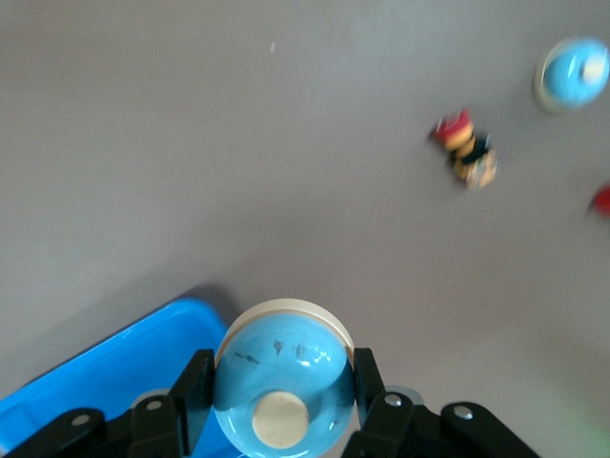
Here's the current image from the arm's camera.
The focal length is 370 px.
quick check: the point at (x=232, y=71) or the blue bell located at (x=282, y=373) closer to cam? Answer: The nearer one is the blue bell located at (x=282, y=373).
